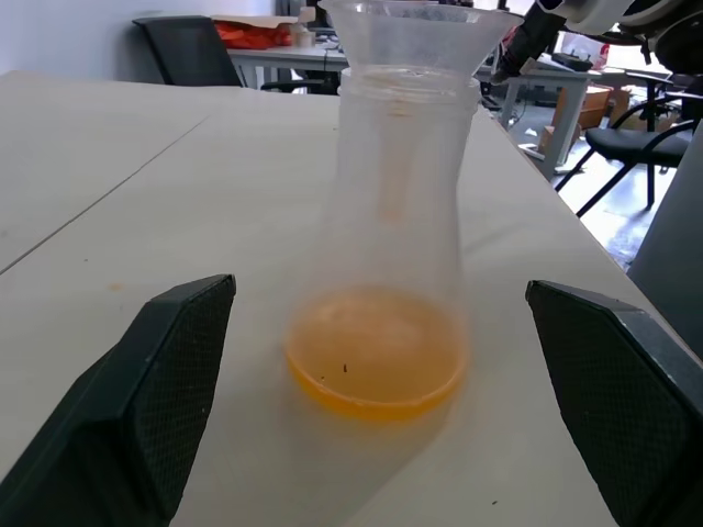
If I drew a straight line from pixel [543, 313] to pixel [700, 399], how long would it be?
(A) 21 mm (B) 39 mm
(B) 39 mm

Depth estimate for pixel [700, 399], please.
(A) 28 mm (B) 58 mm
(B) 58 mm

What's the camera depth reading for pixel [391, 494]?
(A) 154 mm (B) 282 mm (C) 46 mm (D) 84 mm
(A) 154 mm

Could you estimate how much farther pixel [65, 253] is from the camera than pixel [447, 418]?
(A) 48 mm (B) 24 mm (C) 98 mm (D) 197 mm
(C) 98 mm

